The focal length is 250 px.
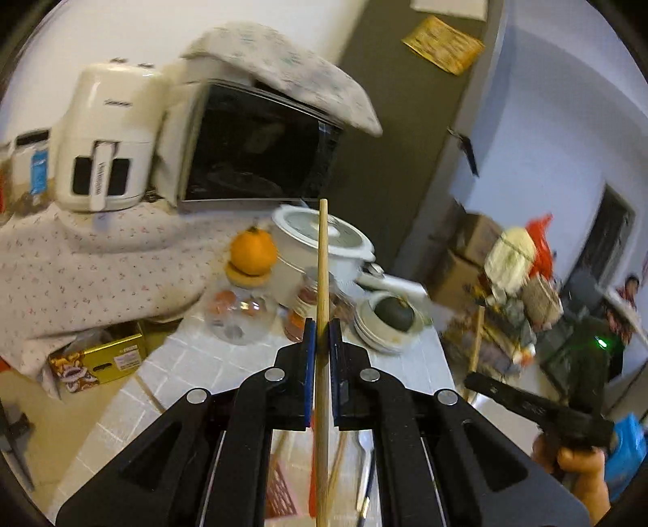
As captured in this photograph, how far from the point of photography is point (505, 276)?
0.565 meters

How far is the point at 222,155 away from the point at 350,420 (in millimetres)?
503

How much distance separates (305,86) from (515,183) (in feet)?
5.009

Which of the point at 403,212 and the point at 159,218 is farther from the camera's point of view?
the point at 403,212

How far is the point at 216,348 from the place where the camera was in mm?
386

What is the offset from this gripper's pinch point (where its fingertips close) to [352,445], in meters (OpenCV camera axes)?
(0.044, 0.242, 0.180)

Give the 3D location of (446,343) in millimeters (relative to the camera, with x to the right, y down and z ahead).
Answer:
(398, 253, 717)

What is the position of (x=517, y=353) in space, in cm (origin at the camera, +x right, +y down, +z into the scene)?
(53.5, 24.3, 50.3)

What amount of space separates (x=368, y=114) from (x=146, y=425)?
0.846 meters

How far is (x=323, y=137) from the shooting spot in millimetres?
611

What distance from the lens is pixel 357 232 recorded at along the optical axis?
0.611 m

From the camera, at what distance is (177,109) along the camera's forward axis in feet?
1.229

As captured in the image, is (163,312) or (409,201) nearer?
(163,312)

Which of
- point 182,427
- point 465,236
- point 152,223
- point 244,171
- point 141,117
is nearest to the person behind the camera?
point 182,427

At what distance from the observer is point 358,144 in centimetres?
82.6

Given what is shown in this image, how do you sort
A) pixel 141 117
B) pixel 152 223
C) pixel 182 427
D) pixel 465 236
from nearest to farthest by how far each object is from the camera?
pixel 182 427 < pixel 141 117 < pixel 152 223 < pixel 465 236

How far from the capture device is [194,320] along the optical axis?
0.417 m

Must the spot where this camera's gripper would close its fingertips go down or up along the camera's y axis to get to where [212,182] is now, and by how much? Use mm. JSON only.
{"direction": "up", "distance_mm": 204}

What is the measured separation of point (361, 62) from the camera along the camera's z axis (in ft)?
2.427

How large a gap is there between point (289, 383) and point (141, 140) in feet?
1.700

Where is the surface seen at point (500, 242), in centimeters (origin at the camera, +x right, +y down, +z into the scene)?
(53.5, -6.9, 61.7)

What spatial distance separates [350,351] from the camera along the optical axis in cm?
9.3

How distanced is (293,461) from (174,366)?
0.752 ft

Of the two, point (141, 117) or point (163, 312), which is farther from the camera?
point (163, 312)

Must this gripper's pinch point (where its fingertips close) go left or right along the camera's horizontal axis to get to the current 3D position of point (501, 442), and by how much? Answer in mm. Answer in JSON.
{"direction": "right", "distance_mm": 49}

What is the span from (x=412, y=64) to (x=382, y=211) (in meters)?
0.572

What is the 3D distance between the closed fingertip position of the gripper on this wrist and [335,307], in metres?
0.364
